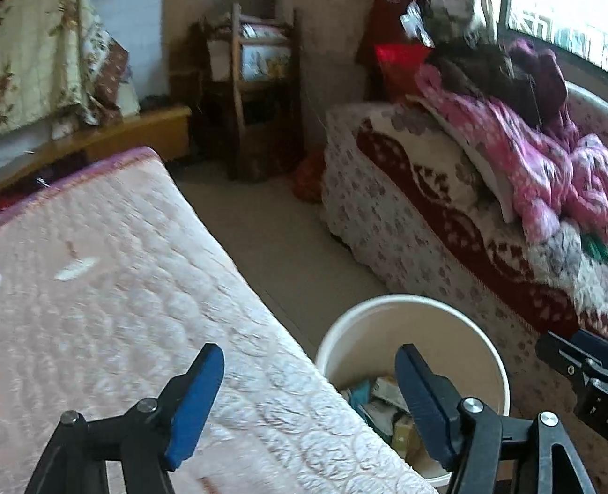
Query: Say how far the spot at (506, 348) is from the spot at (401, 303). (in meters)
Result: About 0.402 meters, straight-line.
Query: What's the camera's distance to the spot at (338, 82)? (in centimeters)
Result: Looks like 140.2 centimeters.
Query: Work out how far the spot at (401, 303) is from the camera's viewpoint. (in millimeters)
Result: Maybe 389 millimeters.
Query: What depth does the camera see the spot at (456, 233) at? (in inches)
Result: Approximately 22.1 inches.
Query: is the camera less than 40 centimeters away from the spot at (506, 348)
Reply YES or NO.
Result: NO
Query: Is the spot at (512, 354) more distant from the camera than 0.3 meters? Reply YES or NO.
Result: YES
